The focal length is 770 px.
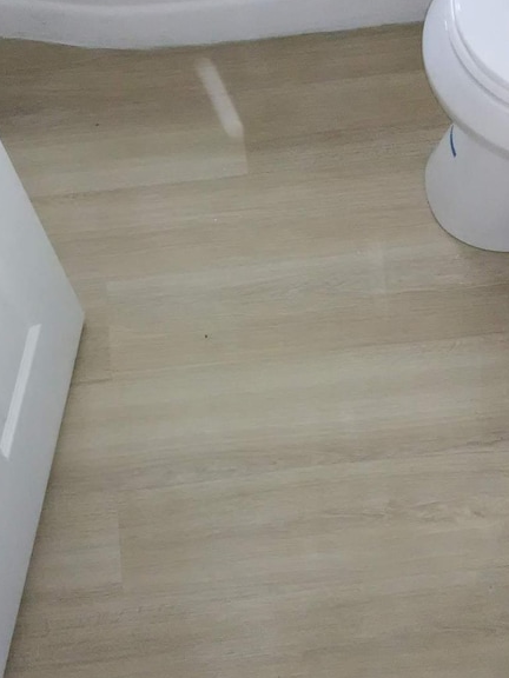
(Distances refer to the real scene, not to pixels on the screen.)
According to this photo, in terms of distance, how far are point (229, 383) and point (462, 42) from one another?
1.96 ft

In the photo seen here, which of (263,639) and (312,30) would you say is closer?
(263,639)

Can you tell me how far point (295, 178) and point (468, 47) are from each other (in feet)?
1.57

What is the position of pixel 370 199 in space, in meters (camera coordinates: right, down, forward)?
(0.21, -0.25, 1.39)

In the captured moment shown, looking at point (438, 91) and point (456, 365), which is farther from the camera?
point (456, 365)

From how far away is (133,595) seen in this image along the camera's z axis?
113 centimetres

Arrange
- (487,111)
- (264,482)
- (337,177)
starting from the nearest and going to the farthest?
1. (487,111)
2. (264,482)
3. (337,177)

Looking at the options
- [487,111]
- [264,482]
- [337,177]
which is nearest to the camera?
[487,111]

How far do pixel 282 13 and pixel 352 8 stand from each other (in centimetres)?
14

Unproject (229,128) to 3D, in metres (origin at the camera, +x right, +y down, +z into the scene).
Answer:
(-0.05, -0.40, 1.46)

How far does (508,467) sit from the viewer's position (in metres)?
1.20

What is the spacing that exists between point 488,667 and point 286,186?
2.78 ft

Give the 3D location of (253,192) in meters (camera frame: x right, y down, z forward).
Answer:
(0.00, -0.27, 1.41)

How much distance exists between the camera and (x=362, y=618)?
3.65 ft

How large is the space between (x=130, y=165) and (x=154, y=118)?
0.11 metres

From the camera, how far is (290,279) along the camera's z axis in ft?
4.37

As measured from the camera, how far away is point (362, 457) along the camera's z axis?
1.20 metres

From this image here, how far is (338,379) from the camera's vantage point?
1.26m

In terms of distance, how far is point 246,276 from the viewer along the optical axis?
134 centimetres

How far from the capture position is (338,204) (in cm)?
139

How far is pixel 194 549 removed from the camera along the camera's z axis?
1.15 metres

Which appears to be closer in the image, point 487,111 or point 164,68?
point 487,111

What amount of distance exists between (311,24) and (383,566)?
105 centimetres
